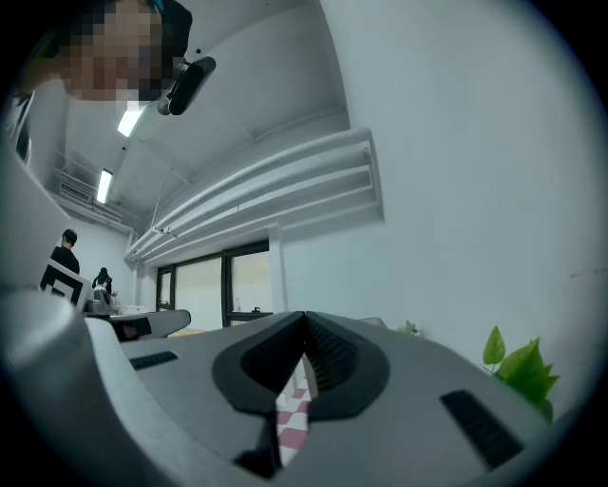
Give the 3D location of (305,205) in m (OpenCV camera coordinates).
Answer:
(0.010, -0.344, 1.373)

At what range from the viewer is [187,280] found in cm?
196.9

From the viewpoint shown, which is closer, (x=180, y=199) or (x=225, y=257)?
(x=225, y=257)

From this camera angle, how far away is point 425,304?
58.0 centimetres

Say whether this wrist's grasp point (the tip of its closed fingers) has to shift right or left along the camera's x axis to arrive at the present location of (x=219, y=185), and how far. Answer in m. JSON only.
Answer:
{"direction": "left", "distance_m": 0.700}

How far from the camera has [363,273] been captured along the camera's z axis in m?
1.019

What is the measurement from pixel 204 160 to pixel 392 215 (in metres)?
2.887

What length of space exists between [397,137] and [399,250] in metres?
0.702

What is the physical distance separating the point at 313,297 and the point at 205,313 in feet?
5.499

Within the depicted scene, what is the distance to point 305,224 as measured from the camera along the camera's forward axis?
130.6 centimetres

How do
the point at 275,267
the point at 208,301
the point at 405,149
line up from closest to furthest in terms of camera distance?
the point at 405,149
the point at 275,267
the point at 208,301

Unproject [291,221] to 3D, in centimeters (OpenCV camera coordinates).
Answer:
(-12.8, -19.2, 136.8)

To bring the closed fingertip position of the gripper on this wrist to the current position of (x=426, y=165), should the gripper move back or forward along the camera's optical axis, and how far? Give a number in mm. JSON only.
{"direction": "forward", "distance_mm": 282}

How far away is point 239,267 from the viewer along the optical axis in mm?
1705

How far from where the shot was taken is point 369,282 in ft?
3.235

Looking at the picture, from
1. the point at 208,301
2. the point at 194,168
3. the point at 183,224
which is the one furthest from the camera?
the point at 194,168

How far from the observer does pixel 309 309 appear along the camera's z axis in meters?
1.056

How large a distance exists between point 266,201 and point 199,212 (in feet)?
2.476

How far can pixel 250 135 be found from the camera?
5.939ft

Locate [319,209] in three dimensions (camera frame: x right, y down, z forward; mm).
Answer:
(144, -293, 1312)

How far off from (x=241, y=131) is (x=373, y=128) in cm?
196.1

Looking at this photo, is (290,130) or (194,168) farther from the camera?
(194,168)

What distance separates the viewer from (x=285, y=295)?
1.142 metres

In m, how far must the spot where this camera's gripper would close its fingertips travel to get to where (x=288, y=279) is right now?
1.126

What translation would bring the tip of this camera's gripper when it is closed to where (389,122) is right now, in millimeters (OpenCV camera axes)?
(418, -629, 403)

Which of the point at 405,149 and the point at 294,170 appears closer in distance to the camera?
the point at 405,149

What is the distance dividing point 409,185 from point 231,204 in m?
1.395
